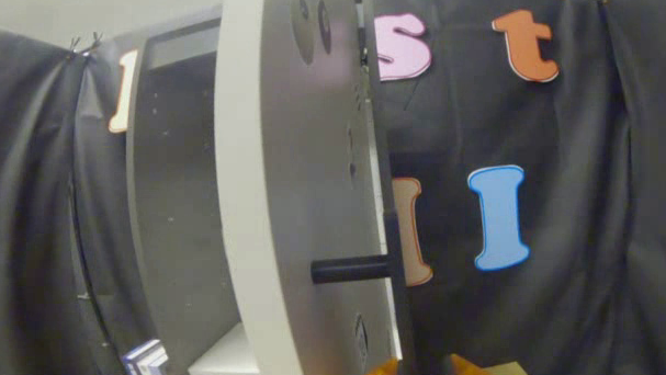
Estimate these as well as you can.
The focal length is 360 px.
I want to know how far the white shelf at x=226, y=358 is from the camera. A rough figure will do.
21 centimetres
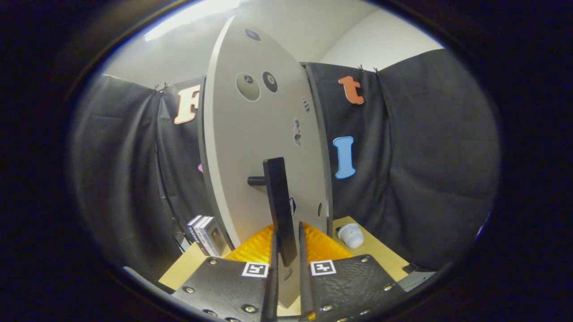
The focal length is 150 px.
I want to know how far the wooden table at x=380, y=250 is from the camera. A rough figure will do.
21 centimetres
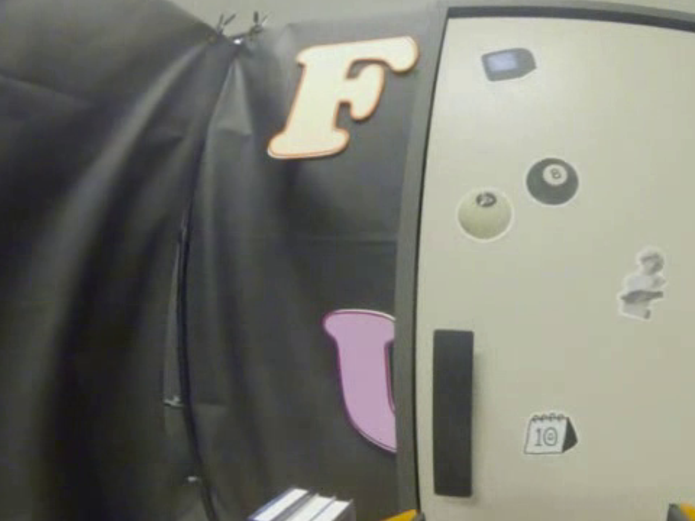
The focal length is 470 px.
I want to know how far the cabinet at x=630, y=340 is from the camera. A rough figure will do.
29 centimetres
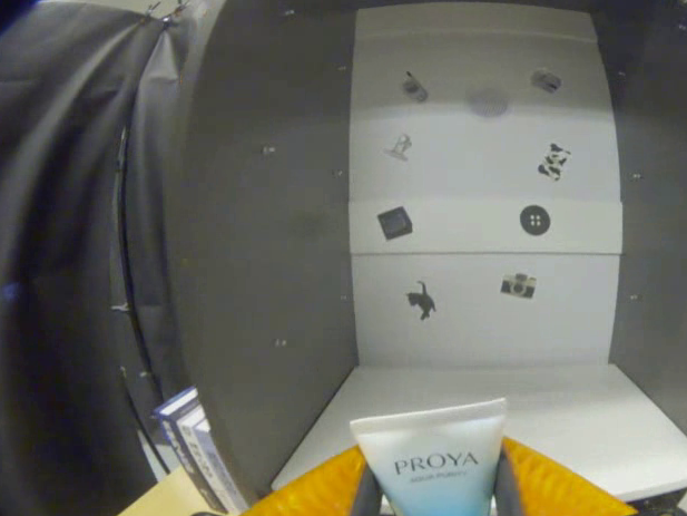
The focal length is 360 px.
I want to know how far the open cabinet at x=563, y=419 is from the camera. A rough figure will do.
10 centimetres
